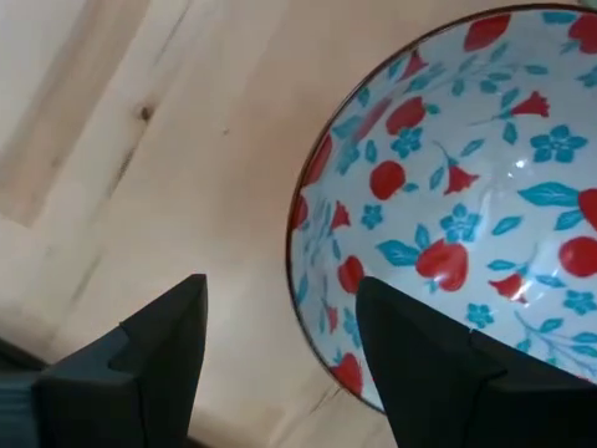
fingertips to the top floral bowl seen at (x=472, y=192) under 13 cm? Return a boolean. True
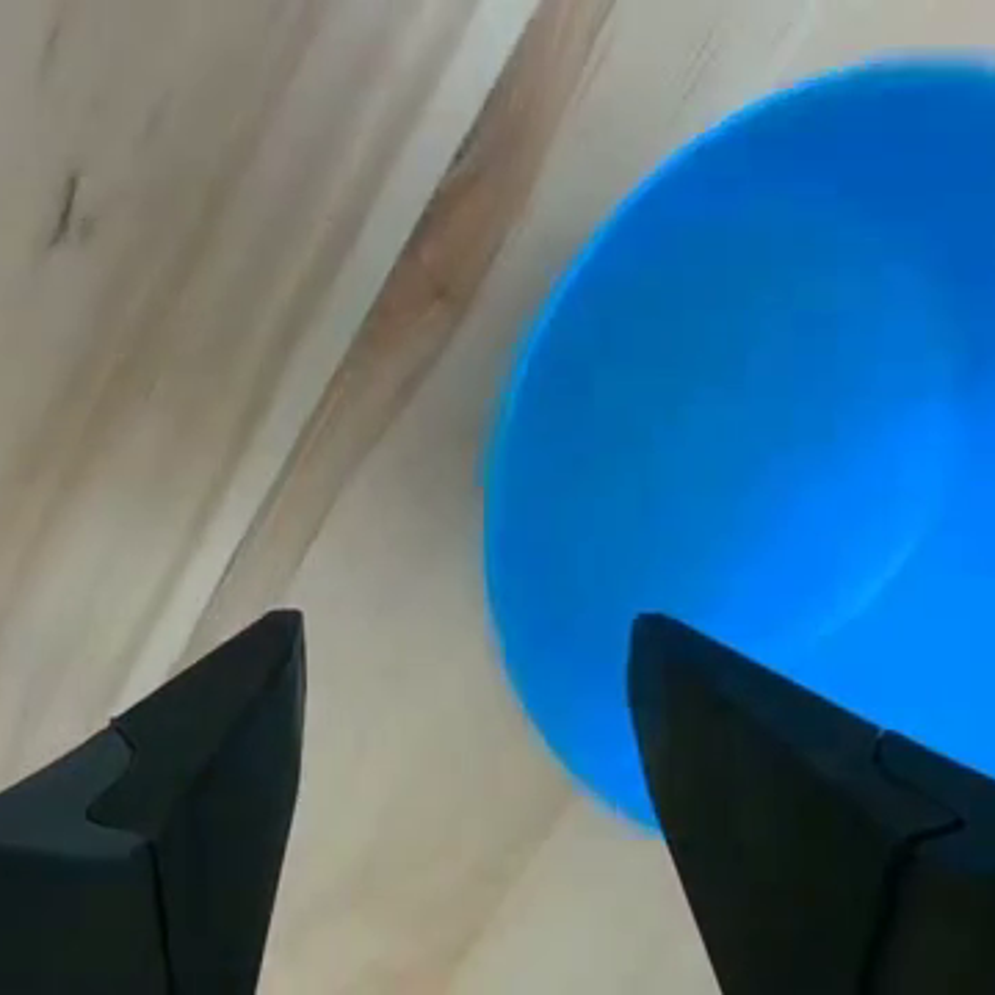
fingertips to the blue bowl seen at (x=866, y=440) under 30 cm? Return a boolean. True
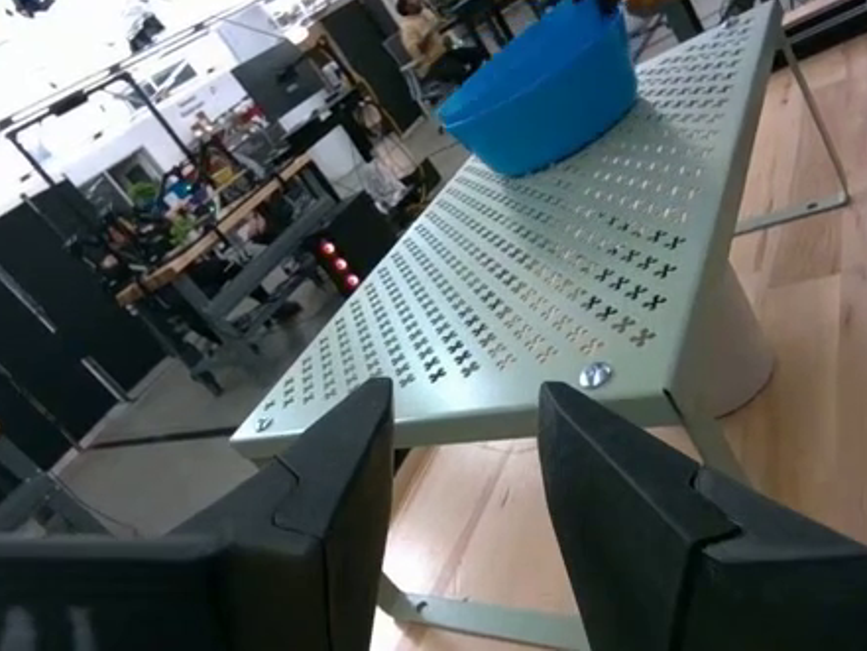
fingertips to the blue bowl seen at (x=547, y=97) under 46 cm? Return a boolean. True
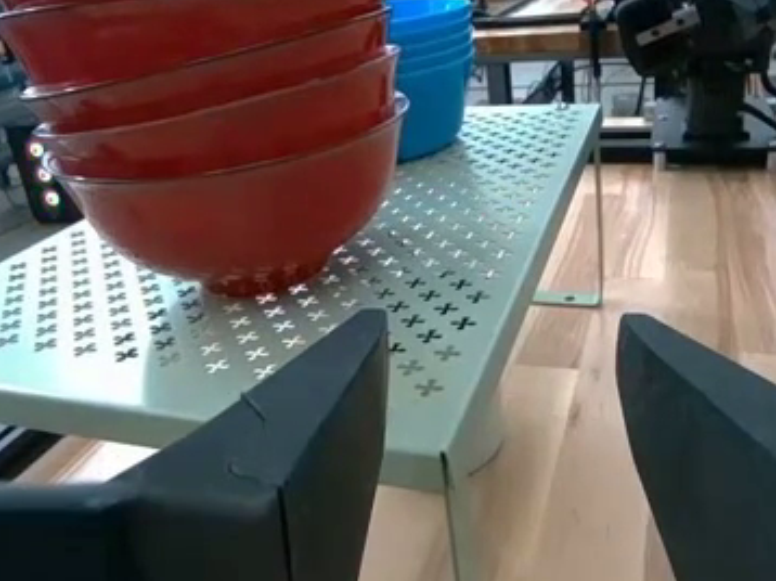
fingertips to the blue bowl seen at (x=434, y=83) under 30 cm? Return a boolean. True
